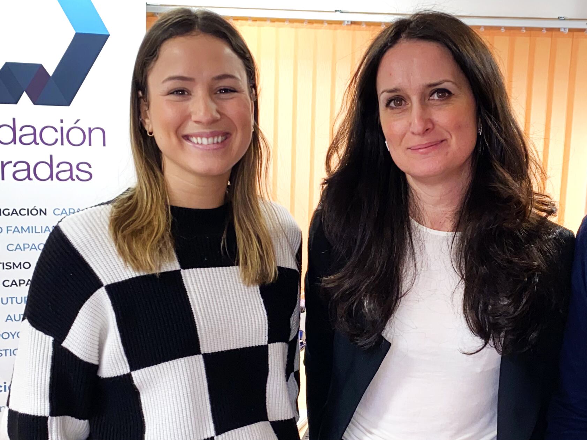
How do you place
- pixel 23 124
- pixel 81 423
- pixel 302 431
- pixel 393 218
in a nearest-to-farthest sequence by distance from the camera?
1. pixel 81 423
2. pixel 393 218
3. pixel 302 431
4. pixel 23 124

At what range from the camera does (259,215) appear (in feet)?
4.71

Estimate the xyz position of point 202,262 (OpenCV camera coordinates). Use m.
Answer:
(-0.15, 0.07, 1.34)

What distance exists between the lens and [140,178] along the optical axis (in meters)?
1.40

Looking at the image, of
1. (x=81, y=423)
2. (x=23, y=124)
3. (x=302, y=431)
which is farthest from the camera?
(x=23, y=124)

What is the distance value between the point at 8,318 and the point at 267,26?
5.84 feet

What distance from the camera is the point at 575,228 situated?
394 cm

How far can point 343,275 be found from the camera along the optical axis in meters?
1.42

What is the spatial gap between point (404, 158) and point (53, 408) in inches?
27.3

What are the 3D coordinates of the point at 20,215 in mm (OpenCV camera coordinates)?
(-1119, -5, 3549)

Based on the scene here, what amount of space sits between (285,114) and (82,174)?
0.99 metres

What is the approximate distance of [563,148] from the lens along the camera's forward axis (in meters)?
3.69

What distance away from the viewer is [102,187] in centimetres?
361

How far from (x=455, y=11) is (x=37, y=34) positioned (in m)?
1.85

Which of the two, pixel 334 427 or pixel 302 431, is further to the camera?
pixel 302 431

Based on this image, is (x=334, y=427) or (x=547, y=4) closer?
(x=334, y=427)

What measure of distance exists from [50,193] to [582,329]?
108 inches

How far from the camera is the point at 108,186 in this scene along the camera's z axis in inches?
142

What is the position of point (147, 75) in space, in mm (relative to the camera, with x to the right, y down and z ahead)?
(-243, -243, 1449)

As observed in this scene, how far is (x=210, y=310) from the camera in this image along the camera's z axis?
1.31 metres

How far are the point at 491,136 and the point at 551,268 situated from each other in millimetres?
276

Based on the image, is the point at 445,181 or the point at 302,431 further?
the point at 302,431

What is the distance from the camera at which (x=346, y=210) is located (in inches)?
60.4
